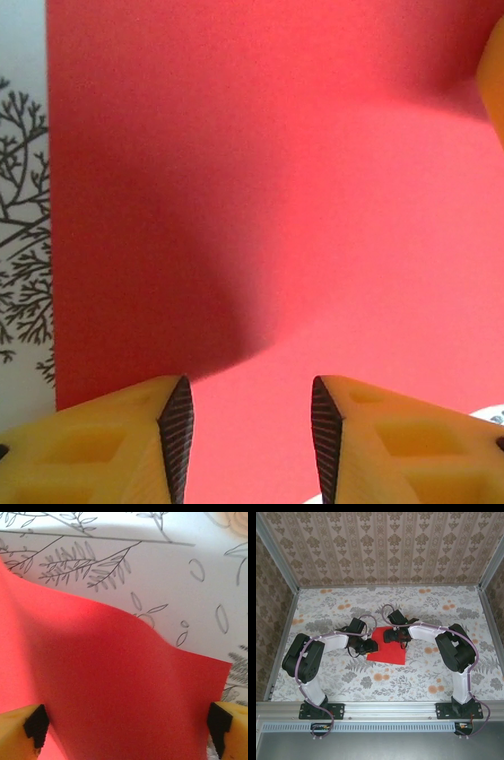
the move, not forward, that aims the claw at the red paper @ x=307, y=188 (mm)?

Right by 12 mm, up by 39 mm

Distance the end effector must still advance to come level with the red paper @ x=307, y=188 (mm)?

22 mm

